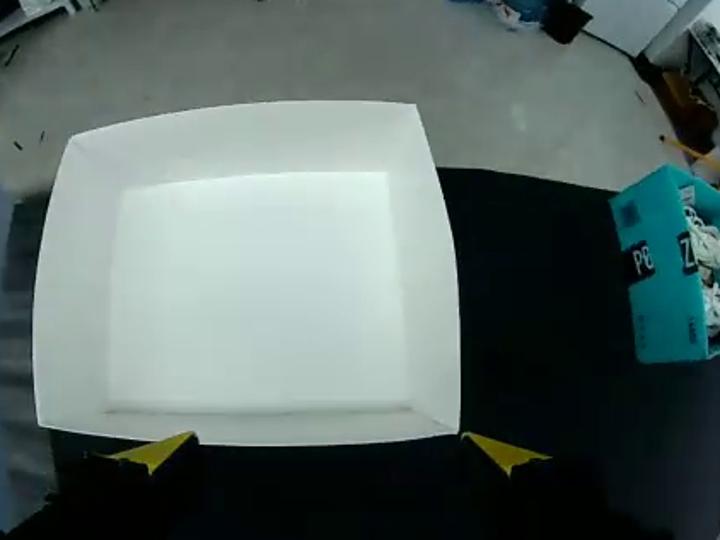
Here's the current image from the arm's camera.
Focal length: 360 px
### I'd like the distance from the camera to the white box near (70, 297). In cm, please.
27.9 centimeters.

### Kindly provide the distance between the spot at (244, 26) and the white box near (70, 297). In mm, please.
Estimated: 1827 millimeters.

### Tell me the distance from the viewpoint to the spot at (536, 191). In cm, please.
I'd say 50.2 centimeters.

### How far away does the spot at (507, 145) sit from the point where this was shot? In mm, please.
Around 1487 millimeters.

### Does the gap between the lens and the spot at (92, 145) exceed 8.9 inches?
yep

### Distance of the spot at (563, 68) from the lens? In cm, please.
The depth is 176.7 centimeters.

